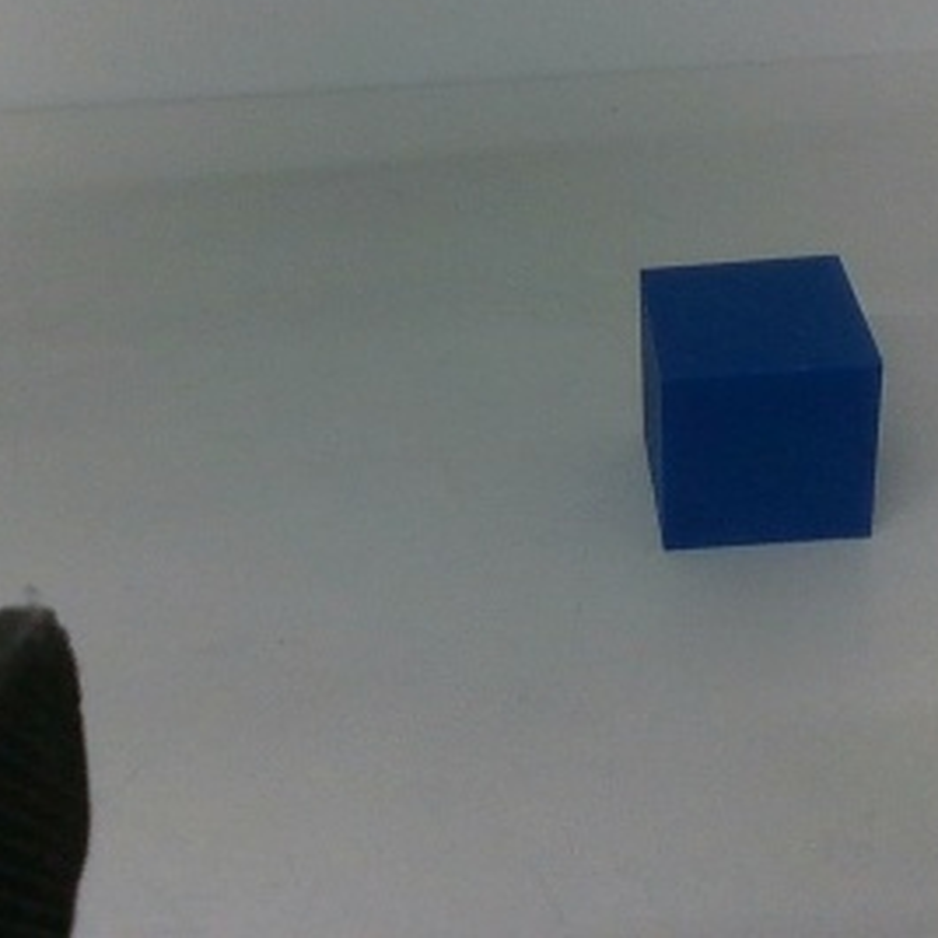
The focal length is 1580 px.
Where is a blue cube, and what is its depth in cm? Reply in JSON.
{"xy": [764, 393], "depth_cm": 35.8}
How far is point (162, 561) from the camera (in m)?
0.39
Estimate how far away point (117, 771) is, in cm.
33.5
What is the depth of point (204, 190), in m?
0.57
